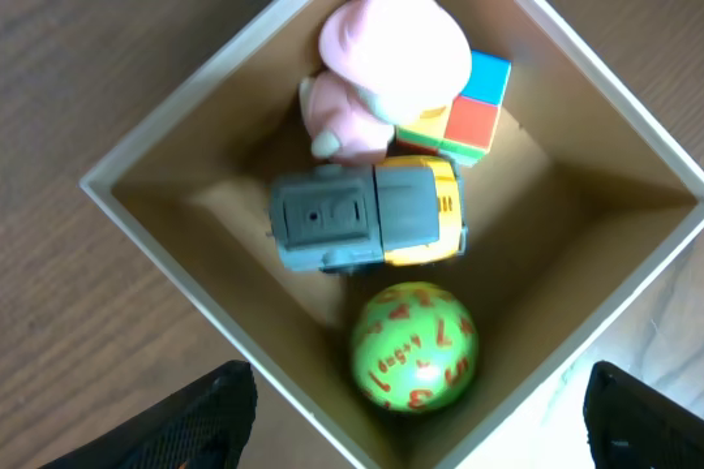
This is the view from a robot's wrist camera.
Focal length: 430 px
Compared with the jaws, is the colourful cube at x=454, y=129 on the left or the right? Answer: Right
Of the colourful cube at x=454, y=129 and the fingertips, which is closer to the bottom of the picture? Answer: The fingertips
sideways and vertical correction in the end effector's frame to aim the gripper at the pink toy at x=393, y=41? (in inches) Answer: Left: 0.3in / up: 2.7in
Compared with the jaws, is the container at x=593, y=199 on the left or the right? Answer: Right
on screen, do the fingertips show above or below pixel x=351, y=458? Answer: Above
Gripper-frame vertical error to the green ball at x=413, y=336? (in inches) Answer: Down: 2.3in
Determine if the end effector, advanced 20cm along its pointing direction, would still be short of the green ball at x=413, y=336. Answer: No
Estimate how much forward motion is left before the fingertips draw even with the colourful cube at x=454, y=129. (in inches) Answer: 5.8in
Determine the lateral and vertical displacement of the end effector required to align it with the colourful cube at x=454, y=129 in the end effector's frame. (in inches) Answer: Right: 0.8in / up: 1.0in
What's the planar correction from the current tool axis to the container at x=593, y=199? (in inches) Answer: Right: 4.5in / down: 1.0in
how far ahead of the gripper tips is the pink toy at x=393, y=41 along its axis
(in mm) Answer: 120mm
